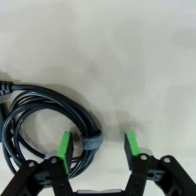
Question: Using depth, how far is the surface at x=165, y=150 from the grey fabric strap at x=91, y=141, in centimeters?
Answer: 9.8 cm

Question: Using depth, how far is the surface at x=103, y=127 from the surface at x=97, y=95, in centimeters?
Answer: 3.7 cm

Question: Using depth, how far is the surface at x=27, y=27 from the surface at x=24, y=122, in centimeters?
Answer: 10.2 cm

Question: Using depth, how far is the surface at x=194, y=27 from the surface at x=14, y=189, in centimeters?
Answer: 20.9 cm

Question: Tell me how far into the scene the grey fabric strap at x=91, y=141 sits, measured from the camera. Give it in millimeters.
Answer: 136 mm

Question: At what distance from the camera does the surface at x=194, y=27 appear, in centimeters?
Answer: 12.1 cm

